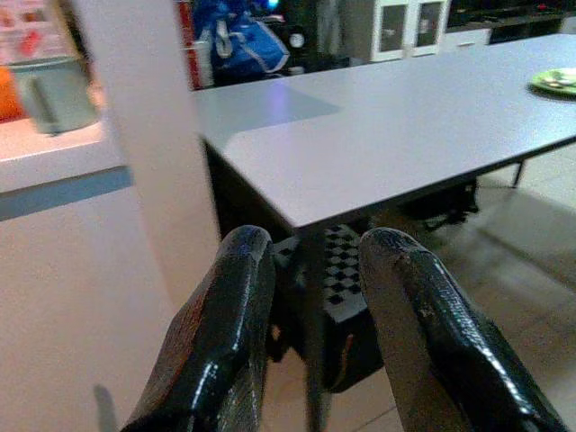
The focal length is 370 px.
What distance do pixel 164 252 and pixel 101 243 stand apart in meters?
0.08

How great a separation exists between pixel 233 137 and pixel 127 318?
1.088ft

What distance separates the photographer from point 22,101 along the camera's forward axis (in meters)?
0.43

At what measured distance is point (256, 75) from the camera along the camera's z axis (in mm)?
1055

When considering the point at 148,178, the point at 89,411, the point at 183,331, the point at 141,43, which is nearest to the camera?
the point at 183,331

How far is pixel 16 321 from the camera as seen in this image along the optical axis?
490mm

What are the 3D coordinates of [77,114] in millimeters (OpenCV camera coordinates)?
(-265, -121, 459)

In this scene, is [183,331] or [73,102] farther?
[73,102]

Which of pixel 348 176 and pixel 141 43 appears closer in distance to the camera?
pixel 141 43

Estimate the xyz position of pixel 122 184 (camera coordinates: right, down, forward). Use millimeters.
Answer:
(-208, -33, 459)

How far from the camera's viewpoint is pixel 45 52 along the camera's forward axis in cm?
63.0

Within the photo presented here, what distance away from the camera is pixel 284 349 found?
1.00 m

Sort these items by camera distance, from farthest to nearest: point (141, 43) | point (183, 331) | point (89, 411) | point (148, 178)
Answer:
point (89, 411) > point (148, 178) > point (141, 43) > point (183, 331)

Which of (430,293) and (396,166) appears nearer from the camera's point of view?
(430,293)

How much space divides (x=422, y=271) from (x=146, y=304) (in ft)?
1.83

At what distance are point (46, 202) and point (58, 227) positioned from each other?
1.43 inches

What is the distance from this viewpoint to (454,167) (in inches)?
18.69

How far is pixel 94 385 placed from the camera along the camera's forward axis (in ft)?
1.94

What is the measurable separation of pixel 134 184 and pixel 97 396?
39.3cm

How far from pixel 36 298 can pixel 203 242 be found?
0.23 meters

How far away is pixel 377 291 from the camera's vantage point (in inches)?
3.61

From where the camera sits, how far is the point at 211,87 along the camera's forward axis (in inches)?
38.69

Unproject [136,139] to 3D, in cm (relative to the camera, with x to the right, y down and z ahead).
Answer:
(-18.2, -8.6, 43.5)
